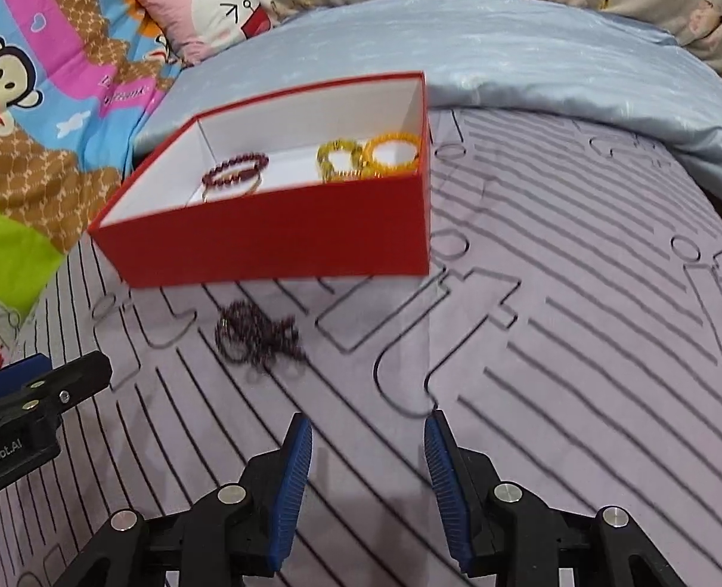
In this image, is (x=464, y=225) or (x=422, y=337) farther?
(x=464, y=225)

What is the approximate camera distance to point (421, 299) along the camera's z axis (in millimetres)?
196

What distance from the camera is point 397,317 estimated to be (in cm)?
19.2

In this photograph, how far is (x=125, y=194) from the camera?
24.4cm

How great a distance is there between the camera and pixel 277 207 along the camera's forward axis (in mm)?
178

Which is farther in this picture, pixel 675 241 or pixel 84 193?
pixel 84 193

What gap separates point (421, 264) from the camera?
0.199m

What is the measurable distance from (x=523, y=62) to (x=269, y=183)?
13.76 inches

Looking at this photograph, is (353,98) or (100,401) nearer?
(100,401)

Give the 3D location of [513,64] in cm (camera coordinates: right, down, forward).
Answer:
(18.2, -28.7, 36.3)

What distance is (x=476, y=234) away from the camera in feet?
0.724

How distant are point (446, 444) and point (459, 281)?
119 mm

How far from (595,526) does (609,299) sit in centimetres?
15.1

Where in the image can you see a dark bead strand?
(257, 338)

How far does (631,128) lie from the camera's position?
0.968 ft

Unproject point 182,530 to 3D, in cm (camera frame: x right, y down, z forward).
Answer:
(-4.1, 5.2, 6.4)

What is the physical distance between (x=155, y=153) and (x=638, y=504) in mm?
405

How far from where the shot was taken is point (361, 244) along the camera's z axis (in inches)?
7.60
